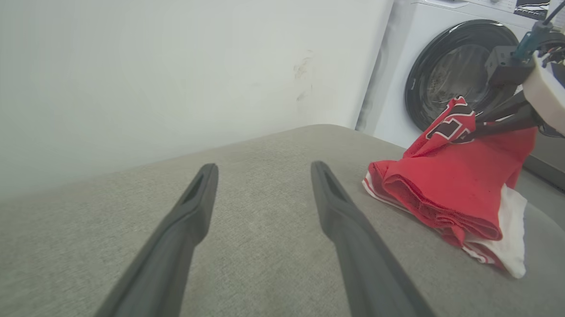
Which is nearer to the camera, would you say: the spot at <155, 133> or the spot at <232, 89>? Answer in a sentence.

Between the spot at <155, 133> and the spot at <232, 89>, the one closer to the camera is the spot at <155, 133>.

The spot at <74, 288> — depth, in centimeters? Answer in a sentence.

The spot at <74, 288> appears at a camera distance of 16 cm.

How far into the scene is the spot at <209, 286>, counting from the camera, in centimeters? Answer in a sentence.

Seen from the camera, the spot at <209, 286> lies at a depth of 17 cm.

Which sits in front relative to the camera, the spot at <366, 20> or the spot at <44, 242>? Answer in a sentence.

Between the spot at <366, 20> and the spot at <44, 242>, the one closer to the camera is the spot at <44, 242>.

